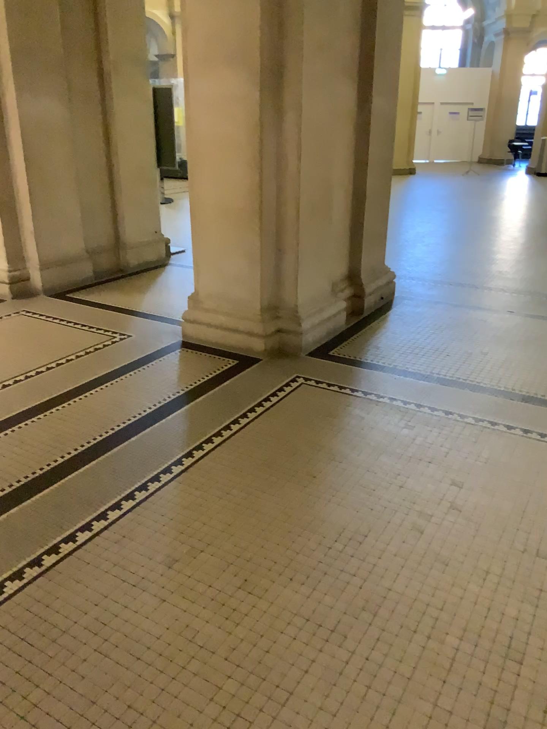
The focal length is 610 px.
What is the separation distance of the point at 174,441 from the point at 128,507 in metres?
0.56

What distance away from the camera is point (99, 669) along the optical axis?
5.73 ft

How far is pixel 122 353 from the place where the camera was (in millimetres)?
4086

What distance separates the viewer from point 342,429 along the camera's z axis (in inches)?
123

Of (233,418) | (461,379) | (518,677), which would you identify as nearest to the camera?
(518,677)

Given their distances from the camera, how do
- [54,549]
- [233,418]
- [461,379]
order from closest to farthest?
1. [54,549]
2. [233,418]
3. [461,379]

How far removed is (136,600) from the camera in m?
2.00

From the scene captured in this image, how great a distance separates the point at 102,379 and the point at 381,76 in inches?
120

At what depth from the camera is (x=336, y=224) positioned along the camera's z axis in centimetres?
434

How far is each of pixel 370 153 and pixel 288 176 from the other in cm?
97

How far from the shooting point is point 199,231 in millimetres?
4180

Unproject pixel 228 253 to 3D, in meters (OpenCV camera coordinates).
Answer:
(-0.30, -0.69, 4.07)

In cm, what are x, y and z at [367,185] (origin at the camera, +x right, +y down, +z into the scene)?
(71, -128, 452)

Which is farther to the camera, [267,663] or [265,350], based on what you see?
[265,350]

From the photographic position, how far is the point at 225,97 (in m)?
3.72

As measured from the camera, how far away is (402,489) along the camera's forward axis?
8.58ft

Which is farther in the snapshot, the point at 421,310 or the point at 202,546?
the point at 421,310

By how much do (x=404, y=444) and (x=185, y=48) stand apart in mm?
2767

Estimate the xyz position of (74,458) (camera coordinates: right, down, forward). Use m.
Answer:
(-0.93, 0.48, 2.83)

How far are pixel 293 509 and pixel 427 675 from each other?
876 millimetres

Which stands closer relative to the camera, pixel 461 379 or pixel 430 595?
pixel 430 595

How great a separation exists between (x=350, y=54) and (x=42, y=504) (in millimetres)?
3358

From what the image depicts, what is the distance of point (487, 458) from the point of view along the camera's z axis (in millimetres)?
2850
